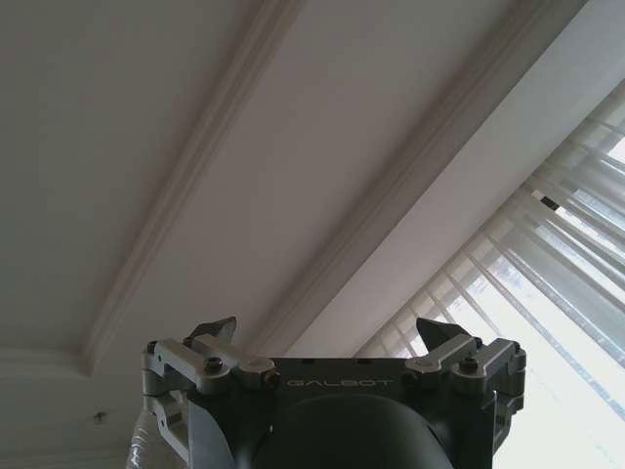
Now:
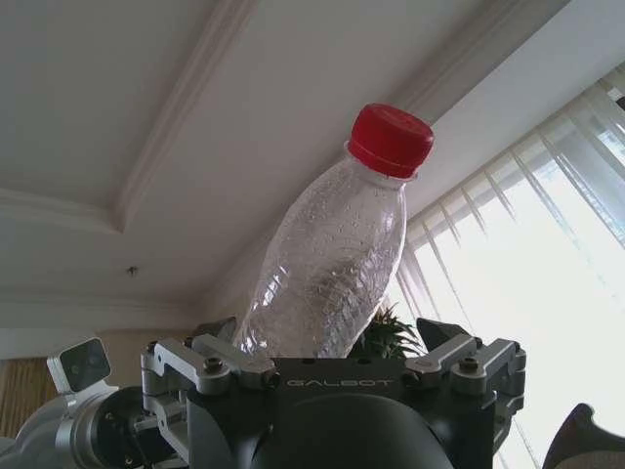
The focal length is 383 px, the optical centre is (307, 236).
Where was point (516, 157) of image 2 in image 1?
[470, 257]
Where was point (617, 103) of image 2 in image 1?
[542, 201]
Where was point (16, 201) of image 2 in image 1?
out of view
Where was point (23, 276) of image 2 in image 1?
out of view
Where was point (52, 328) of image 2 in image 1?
out of view
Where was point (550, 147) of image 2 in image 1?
[497, 244]
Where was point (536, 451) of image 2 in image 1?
out of view
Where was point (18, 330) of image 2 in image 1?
out of view
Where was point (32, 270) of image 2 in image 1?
out of view
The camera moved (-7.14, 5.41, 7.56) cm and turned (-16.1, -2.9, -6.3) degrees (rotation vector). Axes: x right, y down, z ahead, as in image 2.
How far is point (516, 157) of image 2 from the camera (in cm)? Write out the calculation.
In image 1: (470, 257)
Lens distortion: small
Corrected for the turn = (470, 257) rotated by (16.1, 2.9, 6.3) degrees = (499, 167)
Parallax in x = 499 - 516 = -17 px
Pixels from centre = 499 - 307 = 192 px
Depth = (focal length * move right - pixels from centre * move ahead) / parallax = (383 * (-7.14) - 192 * 7.56) / (-17) = (-2734.62 - 1451.52) / (-17) = -4186.14 / (-17) = 246.2 cm
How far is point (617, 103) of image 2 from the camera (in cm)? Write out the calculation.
In image 1: (542, 201)
Lens distortion: small
Corrected for the turn = (542, 201) rotated by (16.1, 2.9, 6.3) degrees = (594, 114)
Parallax in x = 594 - 617 = -23 px
Pixels from centre = 594 - 307 = 287 px
Depth = (focal length * move right - pixels from centre * move ahead) / parallax = (383 * (-7.14) - 287 * 7.56) / (-23) = (-2734.62 - 2169.72) / (-23) = -4904.34 / (-23) = 213.2 cm
